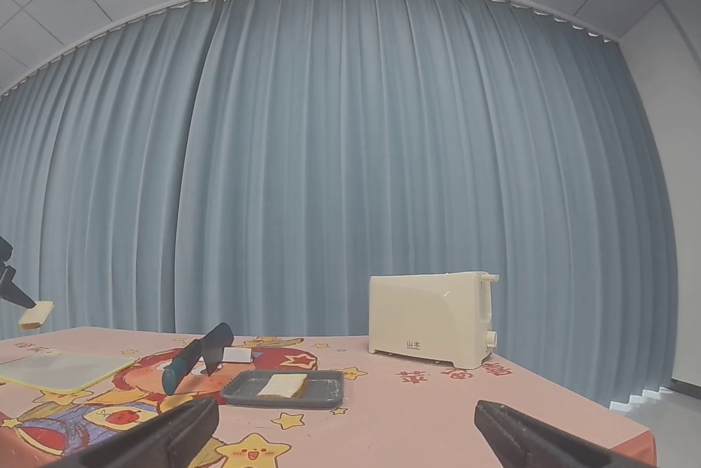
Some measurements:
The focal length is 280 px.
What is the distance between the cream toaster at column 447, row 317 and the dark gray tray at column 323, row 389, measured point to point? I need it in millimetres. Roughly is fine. about 230 mm
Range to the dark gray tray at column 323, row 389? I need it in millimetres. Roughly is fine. about 356 mm
